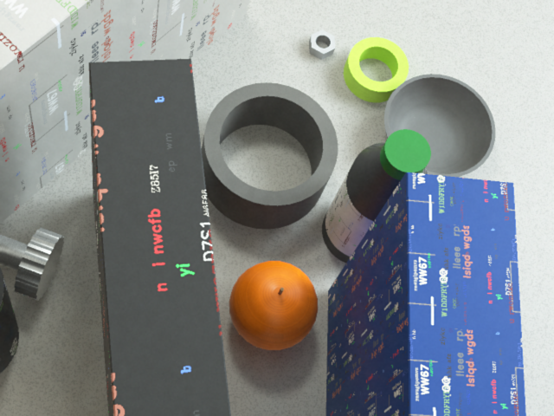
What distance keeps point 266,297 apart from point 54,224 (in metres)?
0.172

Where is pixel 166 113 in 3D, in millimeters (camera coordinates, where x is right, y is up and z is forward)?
(-62, 53, 585)

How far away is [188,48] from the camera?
797 mm

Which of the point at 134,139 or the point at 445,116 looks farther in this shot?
the point at 445,116

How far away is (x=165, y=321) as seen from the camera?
21.29 inches

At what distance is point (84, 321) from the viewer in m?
0.733

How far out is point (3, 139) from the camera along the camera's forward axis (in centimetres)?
64.7

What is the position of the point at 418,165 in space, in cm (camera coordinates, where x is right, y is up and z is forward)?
(8.9, 2.6, 65.2)

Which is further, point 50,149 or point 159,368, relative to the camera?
point 50,149

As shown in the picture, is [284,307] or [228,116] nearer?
[284,307]

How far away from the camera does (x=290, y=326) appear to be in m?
0.702

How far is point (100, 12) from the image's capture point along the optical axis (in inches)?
24.68

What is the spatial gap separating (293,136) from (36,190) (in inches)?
7.88

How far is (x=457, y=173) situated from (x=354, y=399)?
22.4 cm

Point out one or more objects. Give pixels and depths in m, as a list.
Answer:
- nut (325, 39): 0.843 m

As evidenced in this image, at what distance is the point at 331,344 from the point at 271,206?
0.107 meters

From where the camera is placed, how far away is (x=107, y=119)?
22.78 inches

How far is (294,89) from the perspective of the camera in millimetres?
772
